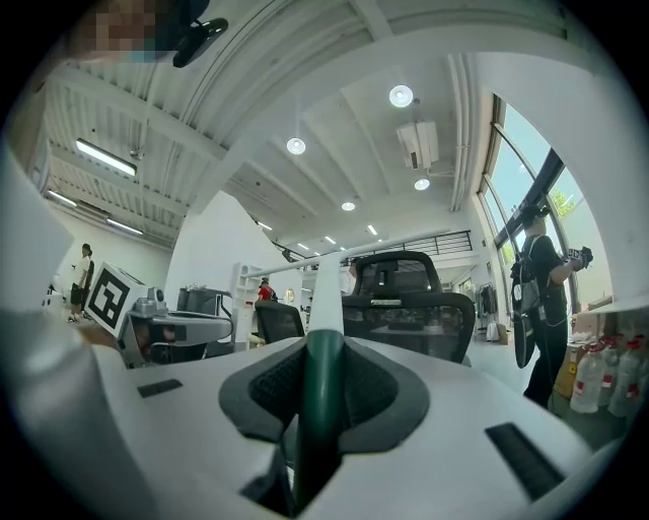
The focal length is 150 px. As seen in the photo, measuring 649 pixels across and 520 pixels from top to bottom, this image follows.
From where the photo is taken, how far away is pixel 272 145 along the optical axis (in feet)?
12.795

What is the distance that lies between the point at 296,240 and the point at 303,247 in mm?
480

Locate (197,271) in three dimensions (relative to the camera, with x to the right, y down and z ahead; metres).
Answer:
(-2.546, 0.185, 2.478)

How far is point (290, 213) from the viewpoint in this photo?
6.757m

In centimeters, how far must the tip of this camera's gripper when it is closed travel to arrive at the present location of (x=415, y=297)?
40.7

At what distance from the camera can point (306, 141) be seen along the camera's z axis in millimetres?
3973

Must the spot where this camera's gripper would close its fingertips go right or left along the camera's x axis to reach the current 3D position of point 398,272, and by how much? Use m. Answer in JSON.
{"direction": "right", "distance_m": 0.230}

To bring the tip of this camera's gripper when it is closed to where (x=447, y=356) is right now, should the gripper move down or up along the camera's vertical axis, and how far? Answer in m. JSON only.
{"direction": "down", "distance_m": 0.245}

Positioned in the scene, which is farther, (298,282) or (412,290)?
(298,282)

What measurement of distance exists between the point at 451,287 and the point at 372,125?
6387mm

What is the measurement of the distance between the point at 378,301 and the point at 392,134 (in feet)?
16.398

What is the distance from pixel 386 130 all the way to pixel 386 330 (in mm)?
4992

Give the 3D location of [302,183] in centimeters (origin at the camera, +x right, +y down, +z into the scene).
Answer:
(-92.7, -299.4, 540.5)

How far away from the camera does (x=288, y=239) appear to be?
721.7 centimetres

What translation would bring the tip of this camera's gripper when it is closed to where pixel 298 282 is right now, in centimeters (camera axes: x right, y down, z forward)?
(-102.2, 69.3, 534.2)

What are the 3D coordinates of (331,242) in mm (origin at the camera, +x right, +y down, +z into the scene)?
(181, -909, 6919)

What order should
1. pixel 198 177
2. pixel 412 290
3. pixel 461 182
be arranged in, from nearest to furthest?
pixel 412 290
pixel 198 177
pixel 461 182

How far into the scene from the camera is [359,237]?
643.6 centimetres

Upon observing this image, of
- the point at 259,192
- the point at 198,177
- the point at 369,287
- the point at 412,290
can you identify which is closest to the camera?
the point at 412,290

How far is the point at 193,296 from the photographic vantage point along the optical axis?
6.388ft

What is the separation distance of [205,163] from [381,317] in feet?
8.523

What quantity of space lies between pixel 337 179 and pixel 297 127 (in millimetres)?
2391

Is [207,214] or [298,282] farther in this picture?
[298,282]

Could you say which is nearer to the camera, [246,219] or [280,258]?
[246,219]

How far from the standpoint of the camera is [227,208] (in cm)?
339.9

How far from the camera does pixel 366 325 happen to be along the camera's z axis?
0.517 meters

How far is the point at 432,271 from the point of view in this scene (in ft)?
1.498
